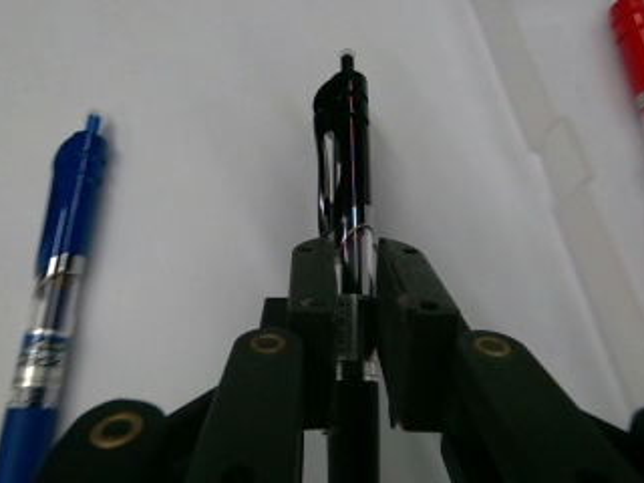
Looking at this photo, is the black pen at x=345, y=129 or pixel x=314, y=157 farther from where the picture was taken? Pixel x=314, y=157
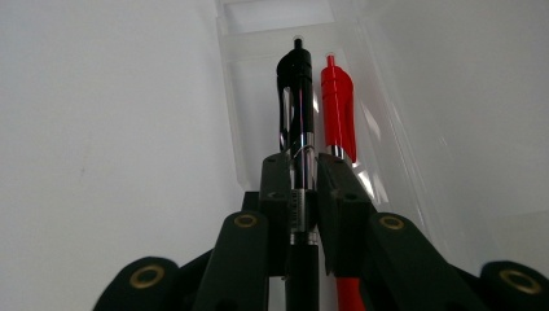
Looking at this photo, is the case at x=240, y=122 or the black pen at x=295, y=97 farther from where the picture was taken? The case
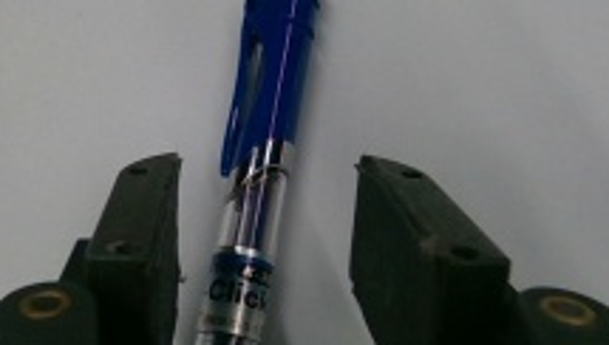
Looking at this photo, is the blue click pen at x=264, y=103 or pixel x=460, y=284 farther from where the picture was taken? The blue click pen at x=264, y=103
